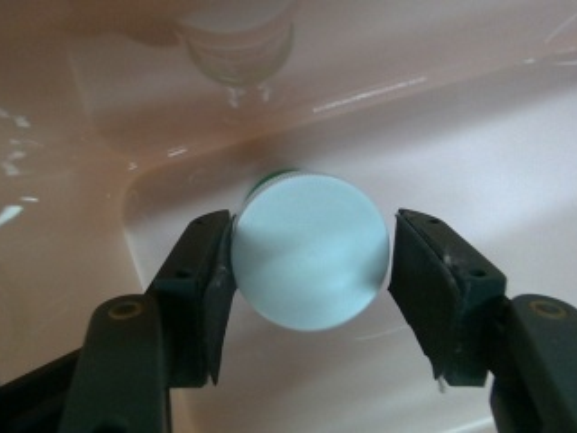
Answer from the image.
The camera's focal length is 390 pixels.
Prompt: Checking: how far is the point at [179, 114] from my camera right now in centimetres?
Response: 14.1 cm

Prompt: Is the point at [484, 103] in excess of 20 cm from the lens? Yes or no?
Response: No

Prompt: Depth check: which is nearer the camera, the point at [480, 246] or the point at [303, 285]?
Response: The point at [303, 285]

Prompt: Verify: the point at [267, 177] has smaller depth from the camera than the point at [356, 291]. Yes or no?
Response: No

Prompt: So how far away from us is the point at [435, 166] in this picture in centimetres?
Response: 15.3 cm

